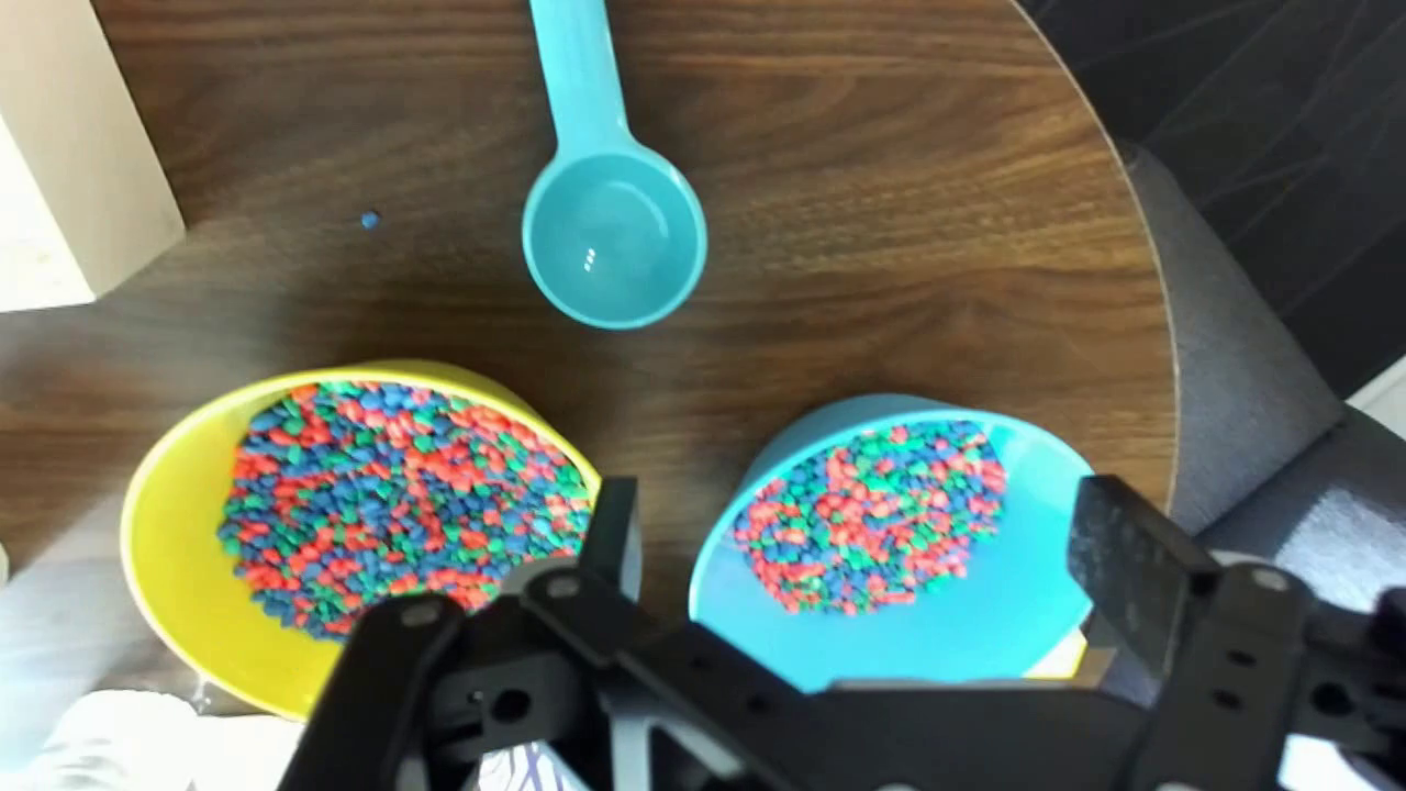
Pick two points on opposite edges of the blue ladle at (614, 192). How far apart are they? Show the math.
Real span ~ 9.1 cm
Edge pixels: (614, 54), (614, 330)
Span in pixels = 330 - 54 = 276 px
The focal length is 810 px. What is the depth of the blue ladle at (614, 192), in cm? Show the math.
Distance = focal length * real span / span in pixels = 810 * 9.1 / 276 = 26.7 cm
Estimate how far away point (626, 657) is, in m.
0.092
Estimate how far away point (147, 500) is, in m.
0.267
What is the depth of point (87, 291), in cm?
23.3
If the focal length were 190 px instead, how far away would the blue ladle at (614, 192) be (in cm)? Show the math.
Distance = focal length * real span / span in pixels = 190 * 9.1 / 276 = 6.3 cm
